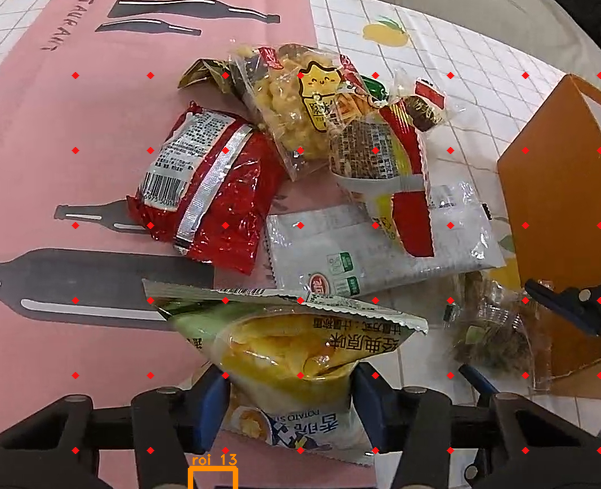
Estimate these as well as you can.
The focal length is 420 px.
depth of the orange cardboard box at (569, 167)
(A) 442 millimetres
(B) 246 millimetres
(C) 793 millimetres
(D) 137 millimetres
(B) 246 millimetres

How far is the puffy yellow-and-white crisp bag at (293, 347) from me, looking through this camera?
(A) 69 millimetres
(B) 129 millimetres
(B) 129 millimetres

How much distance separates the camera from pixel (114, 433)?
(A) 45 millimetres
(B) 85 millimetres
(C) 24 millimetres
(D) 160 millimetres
(B) 85 millimetres

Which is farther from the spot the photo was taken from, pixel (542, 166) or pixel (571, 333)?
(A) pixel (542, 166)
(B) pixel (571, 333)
(A) pixel (542, 166)

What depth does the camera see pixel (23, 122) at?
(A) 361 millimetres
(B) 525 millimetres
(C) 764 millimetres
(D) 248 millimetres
(D) 248 millimetres

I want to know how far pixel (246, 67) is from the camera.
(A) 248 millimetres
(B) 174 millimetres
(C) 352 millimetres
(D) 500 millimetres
(A) 248 millimetres

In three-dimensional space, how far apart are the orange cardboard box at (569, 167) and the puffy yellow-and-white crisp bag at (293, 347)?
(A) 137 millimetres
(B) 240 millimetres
(B) 240 millimetres

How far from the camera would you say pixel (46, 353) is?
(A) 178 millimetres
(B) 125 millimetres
(A) 178 millimetres

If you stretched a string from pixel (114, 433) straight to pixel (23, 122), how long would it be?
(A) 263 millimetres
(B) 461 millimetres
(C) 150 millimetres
(A) 263 millimetres

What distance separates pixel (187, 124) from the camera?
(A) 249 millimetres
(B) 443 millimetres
(A) 249 millimetres

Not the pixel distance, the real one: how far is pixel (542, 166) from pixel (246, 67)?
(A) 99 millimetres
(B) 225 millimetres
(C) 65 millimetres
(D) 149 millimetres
(B) 225 millimetres

